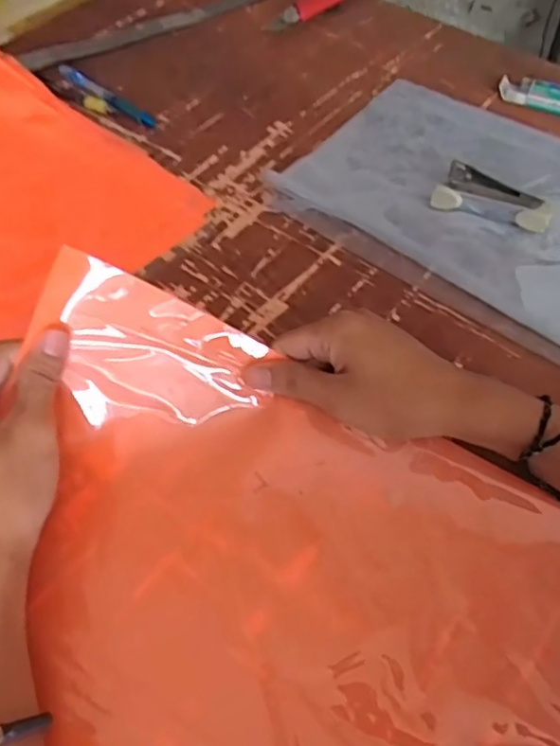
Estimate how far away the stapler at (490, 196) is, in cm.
46.9
